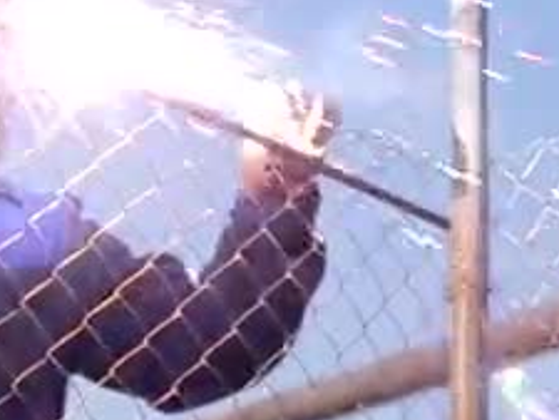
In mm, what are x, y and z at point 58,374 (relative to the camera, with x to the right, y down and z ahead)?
(-254, 189, 2616)

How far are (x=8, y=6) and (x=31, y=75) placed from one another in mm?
98

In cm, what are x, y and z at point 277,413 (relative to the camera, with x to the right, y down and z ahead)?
(0, 24, 272)

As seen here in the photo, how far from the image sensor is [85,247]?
266 centimetres

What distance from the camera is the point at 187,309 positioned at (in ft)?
8.76

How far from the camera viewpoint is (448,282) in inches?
103

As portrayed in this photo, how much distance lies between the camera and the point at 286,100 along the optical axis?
2.69 m

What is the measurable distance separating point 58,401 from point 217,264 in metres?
0.25

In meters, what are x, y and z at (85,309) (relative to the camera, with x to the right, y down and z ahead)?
(-0.23, 0.12, 2.66)

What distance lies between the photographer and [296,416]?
2708mm

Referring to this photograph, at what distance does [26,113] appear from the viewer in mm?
2537

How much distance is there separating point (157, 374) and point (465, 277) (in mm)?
391

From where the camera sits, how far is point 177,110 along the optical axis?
252cm

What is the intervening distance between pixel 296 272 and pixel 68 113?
0.36 meters

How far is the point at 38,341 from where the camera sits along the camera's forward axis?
260 centimetres

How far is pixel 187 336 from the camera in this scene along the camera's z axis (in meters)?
2.69

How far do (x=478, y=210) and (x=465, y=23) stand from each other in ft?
0.72

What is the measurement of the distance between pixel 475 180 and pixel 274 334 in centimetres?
30
